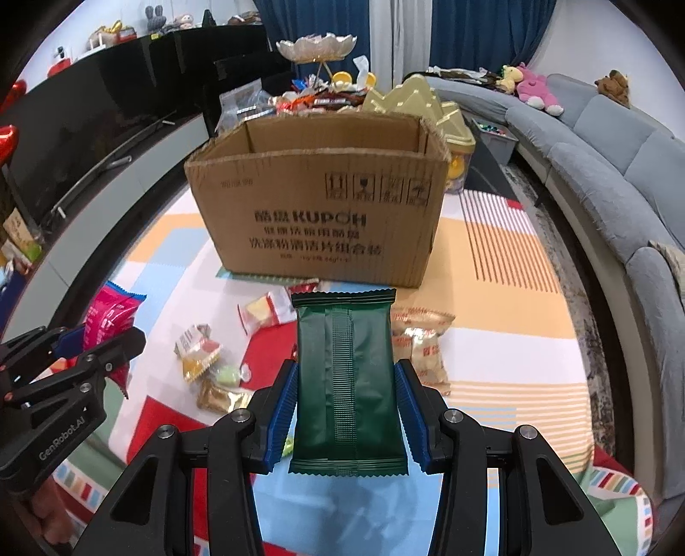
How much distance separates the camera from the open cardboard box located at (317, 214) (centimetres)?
~21.5 cm
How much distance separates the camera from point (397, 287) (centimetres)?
~28.9 cm
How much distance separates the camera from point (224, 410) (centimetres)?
~20.5 cm
